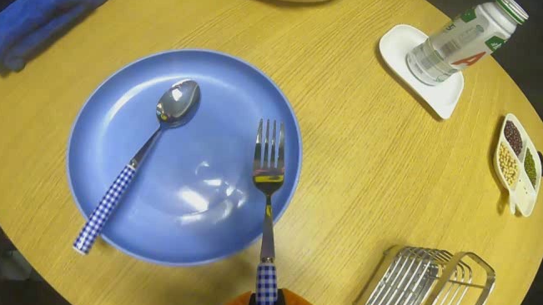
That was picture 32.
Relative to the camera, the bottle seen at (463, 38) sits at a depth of 22.3 cm.
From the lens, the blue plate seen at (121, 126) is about 22.7 cm away.
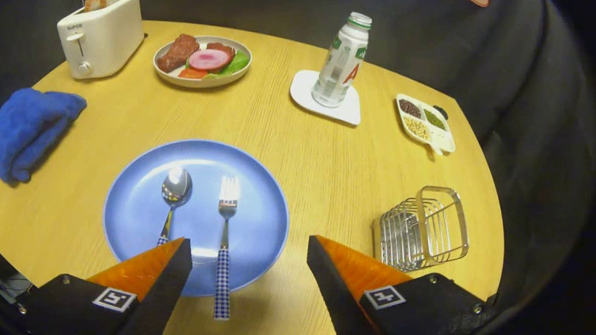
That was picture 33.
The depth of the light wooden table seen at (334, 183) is 33.0 cm.
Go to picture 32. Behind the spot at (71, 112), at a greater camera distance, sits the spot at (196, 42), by 5.1 cm.
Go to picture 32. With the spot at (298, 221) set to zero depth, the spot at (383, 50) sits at 7.9 cm.
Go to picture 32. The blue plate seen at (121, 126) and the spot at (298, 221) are 19.4 cm apart.
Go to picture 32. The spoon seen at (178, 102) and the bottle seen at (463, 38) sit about 30.9 cm from each other.
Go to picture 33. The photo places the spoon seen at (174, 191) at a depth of 23.8 cm.
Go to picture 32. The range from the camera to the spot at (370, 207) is 26.0 cm.
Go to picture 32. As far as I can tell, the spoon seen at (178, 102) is 22.8 cm from the camera.
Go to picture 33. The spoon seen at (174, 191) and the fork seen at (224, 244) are 8.7 cm apart.
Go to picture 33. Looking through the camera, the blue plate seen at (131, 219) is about 20.4 cm away.
